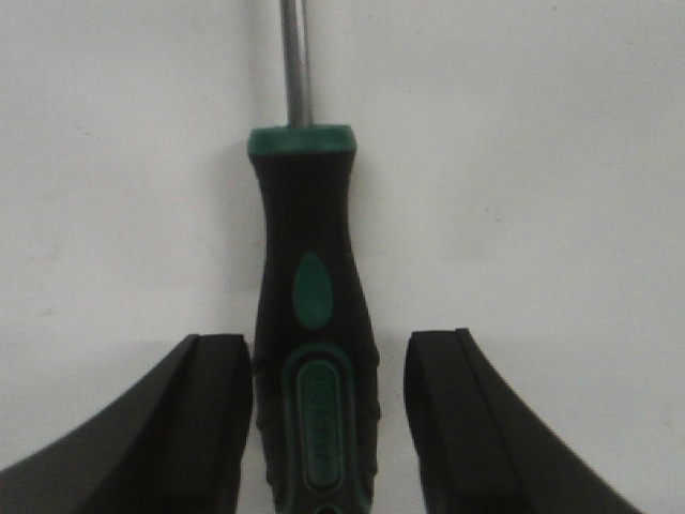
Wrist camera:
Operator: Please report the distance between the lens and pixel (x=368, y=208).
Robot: 126 millimeters
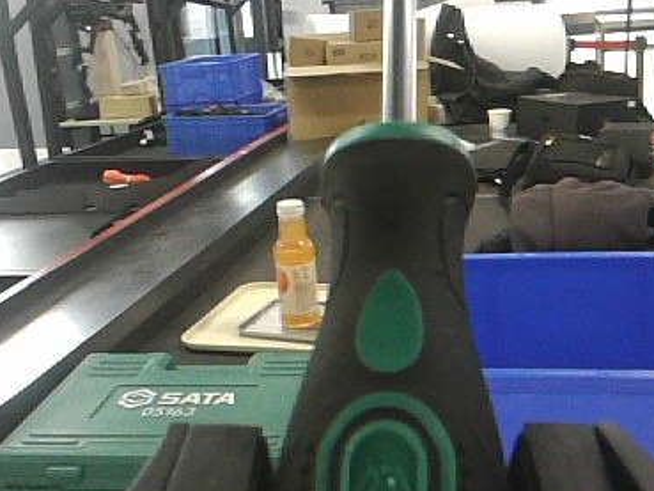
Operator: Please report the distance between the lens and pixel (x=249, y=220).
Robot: 1795 millimeters
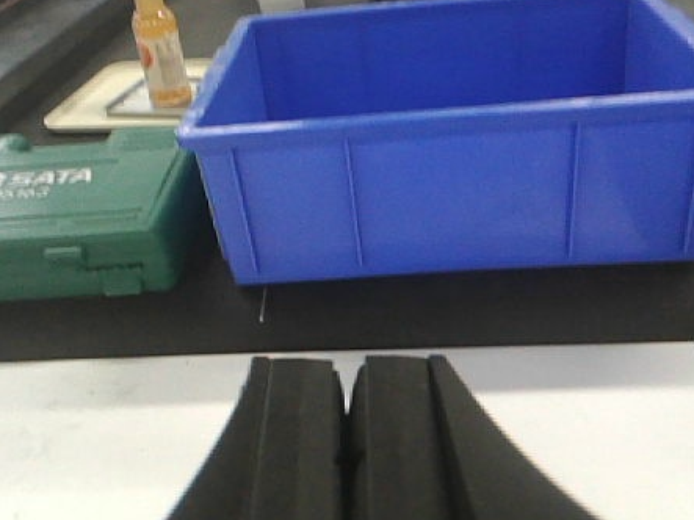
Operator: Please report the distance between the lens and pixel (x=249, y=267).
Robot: 738 millimeters
